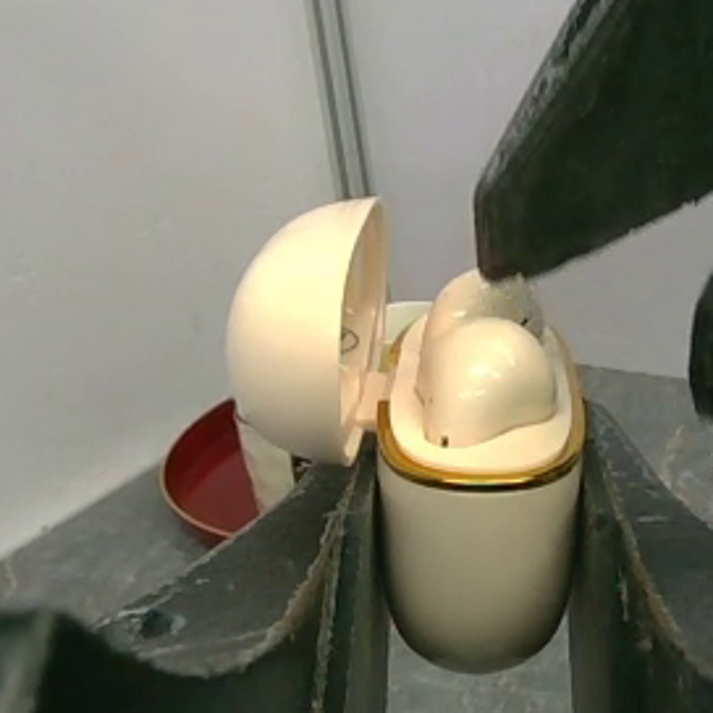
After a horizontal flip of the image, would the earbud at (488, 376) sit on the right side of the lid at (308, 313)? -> no
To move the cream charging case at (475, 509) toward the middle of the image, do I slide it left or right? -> left
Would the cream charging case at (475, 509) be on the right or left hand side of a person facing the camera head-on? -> left
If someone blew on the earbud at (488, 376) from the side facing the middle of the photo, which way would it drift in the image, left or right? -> right
